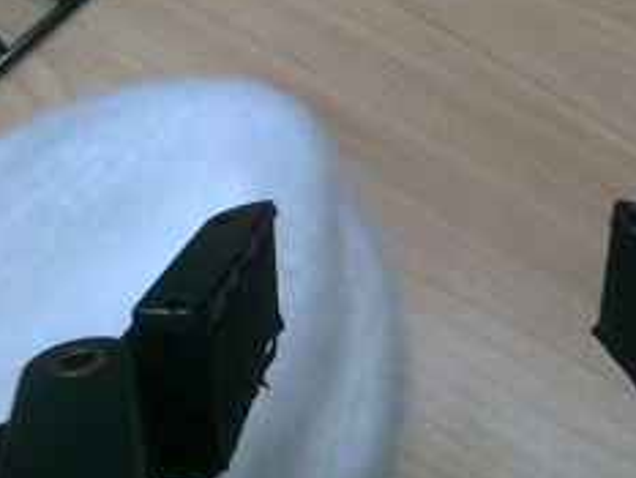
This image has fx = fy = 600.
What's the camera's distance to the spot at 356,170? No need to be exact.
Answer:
20 cm
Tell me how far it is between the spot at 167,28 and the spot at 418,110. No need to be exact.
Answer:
10 cm
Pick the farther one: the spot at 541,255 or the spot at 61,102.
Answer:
the spot at 61,102
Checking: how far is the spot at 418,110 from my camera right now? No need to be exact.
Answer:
21 cm
